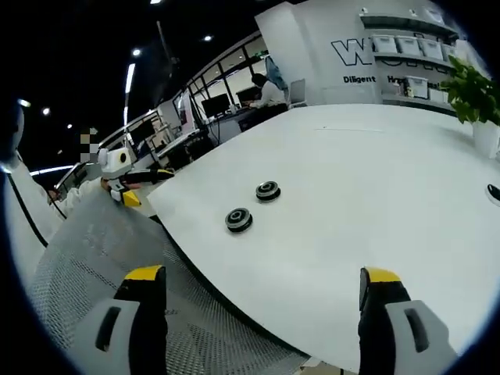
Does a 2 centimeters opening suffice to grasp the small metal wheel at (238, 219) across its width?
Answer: No
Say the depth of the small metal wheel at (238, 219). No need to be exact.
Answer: 25 centimeters
